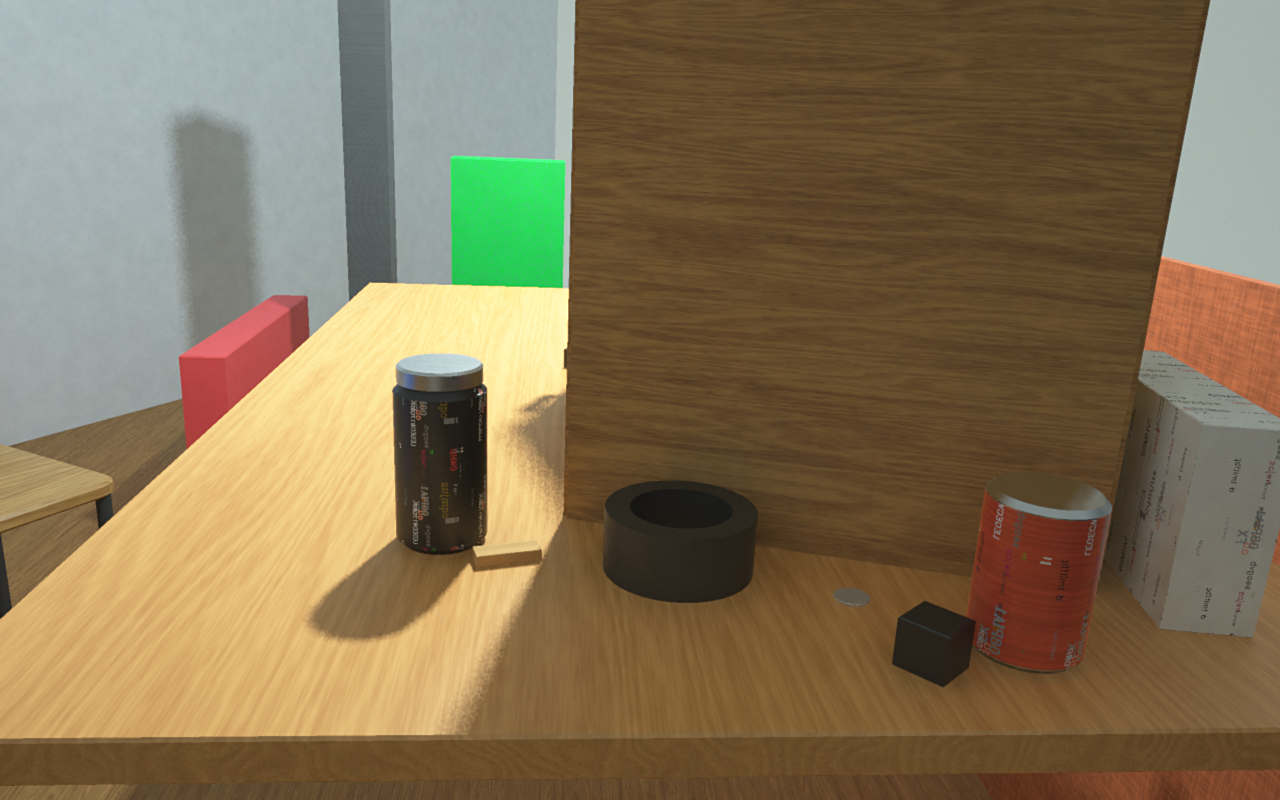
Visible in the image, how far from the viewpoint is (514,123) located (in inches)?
225.23

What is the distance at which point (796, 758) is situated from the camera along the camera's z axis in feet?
1.81

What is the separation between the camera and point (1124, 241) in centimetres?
65.9

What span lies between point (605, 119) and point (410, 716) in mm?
433

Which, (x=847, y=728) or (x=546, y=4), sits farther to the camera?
(x=546, y=4)

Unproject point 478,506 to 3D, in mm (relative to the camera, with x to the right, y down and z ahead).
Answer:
(-122, 80, 745)

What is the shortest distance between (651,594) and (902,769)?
0.673 feet

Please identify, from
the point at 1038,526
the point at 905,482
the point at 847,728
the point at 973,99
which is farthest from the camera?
the point at 905,482

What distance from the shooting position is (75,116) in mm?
3383

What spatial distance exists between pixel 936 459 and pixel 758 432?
133 mm

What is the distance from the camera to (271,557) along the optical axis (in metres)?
0.73

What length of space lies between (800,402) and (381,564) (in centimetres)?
33.3

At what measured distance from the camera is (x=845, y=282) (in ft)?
2.34

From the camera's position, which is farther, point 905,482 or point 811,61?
point 905,482

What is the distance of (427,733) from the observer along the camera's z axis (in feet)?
1.75

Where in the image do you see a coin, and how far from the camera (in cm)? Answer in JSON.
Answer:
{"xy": [851, 597], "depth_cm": 70.1}

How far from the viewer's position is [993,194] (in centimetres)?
67.2

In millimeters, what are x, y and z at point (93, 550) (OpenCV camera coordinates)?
(-401, 110, 725)
